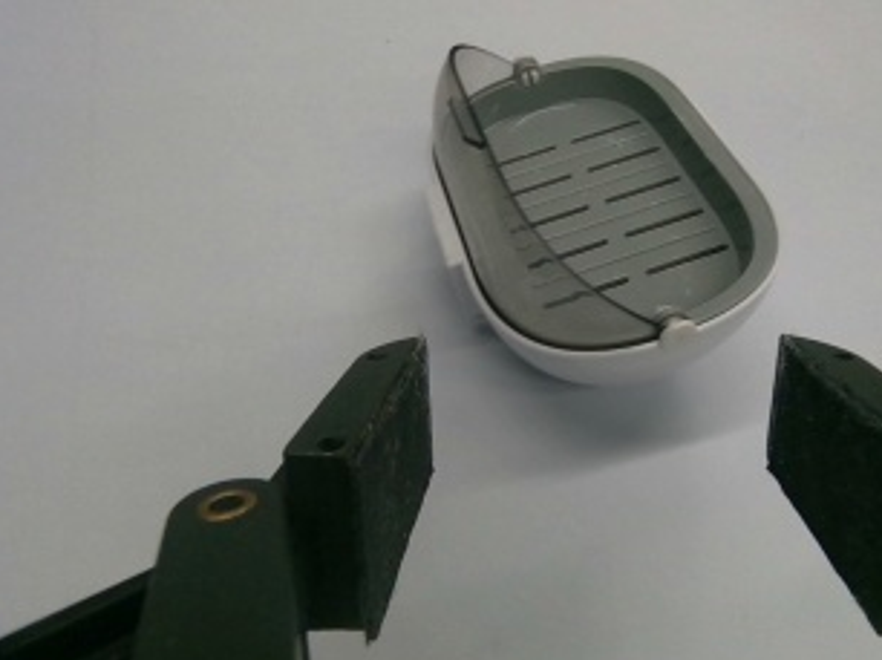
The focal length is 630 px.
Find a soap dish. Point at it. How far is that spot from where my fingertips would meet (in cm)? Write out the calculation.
Where the fingertips would meet: pixel (589, 387), depth ≈ 11.4 cm
Soap dish: pixel (603, 217), depth ≈ 20.0 cm
Ahead = object depth − fingertip depth = 20.0 − 11.4 = 8.6 cm
Right of the fingertips ≈ 1.2 cm
Down from the fingertips ≈ -4.8 cm
Straight-line distance = √(ahead² + right² + down²) = √(8.6² + 1.2² + (-4.8)²) = 9.9 cm
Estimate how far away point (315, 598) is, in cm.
7.2
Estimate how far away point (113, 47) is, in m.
0.28
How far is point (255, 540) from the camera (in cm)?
6.2
